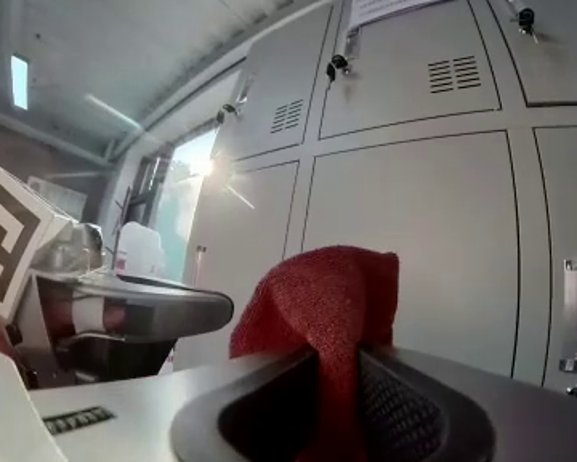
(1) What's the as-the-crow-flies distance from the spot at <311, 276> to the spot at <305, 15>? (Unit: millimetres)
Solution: ~718 millimetres
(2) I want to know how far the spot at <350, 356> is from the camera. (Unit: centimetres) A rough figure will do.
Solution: ~9 centimetres
